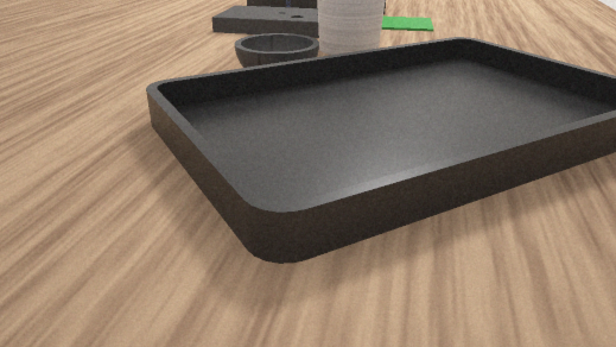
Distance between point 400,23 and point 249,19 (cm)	13 centimetres
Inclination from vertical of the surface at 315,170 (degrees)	90°
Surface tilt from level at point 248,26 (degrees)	90°
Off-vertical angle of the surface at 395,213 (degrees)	0°
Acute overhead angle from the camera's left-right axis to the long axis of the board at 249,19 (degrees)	12°
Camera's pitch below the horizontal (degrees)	28°
